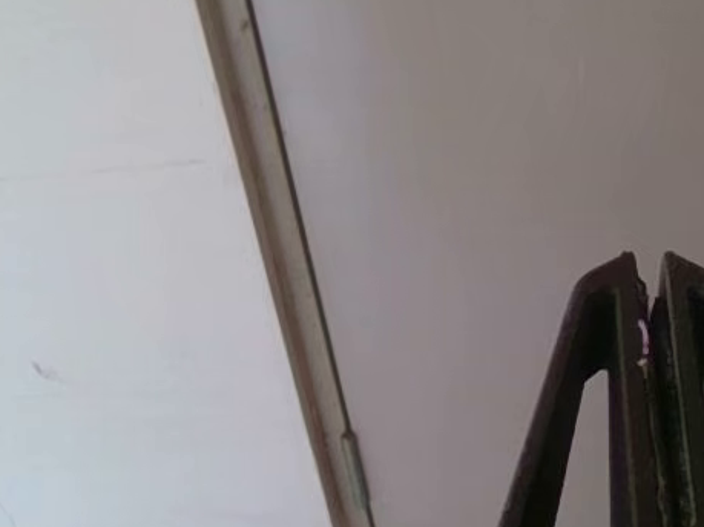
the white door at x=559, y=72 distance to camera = 828mm.
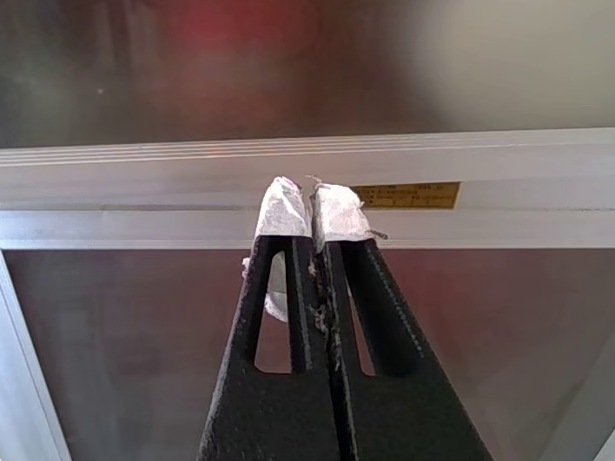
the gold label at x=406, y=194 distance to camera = 362mm.
